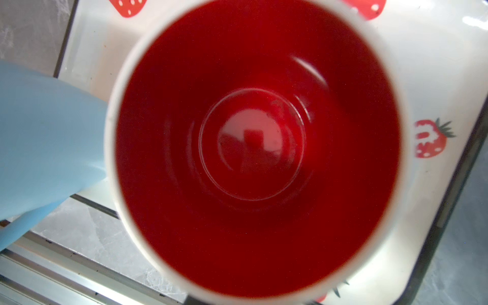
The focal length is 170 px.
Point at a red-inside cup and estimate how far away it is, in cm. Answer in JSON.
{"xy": [258, 149], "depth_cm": 12.6}
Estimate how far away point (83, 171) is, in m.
0.114
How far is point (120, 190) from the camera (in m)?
0.051
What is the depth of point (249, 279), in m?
0.055
